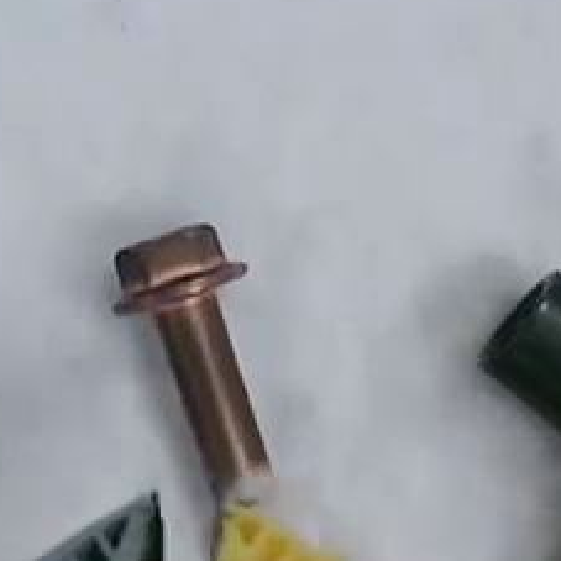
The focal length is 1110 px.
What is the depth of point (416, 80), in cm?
16.8
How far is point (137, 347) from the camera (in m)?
0.172
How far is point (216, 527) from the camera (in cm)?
17.2
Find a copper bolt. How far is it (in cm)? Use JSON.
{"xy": [203, 371], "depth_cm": 16.2}
